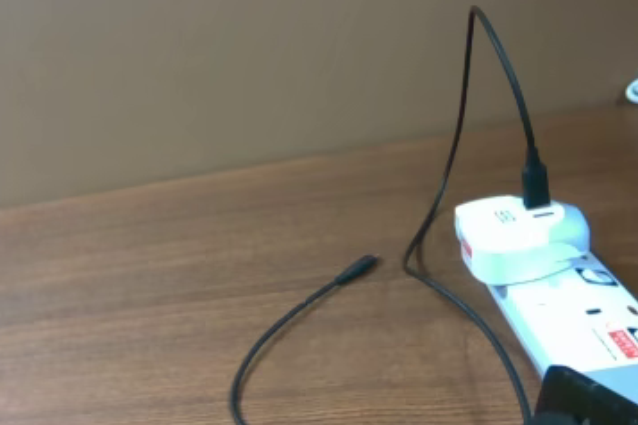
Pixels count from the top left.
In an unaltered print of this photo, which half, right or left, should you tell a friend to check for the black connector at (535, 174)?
right
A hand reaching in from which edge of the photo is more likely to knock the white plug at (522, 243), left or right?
right
